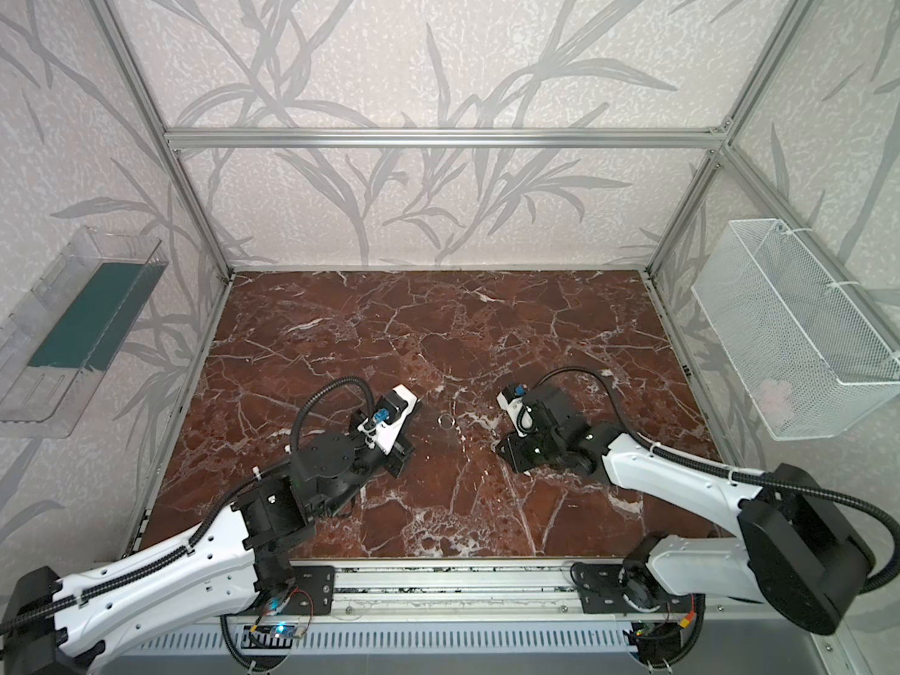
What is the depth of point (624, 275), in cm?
123.6
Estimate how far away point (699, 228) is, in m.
1.098
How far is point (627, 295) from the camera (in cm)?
119.4
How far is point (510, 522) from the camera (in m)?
0.829
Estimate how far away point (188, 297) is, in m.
1.108
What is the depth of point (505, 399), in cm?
82.5
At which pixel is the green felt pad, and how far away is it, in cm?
(101, 317), 65.5 cm
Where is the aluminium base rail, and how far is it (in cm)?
(367, 592), 76.7 cm
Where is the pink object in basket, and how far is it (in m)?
(772, 391), 0.752 m
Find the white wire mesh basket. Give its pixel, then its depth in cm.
(822, 380), 62.0 cm
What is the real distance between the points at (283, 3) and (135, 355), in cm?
72.0
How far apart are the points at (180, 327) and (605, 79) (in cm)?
108.0
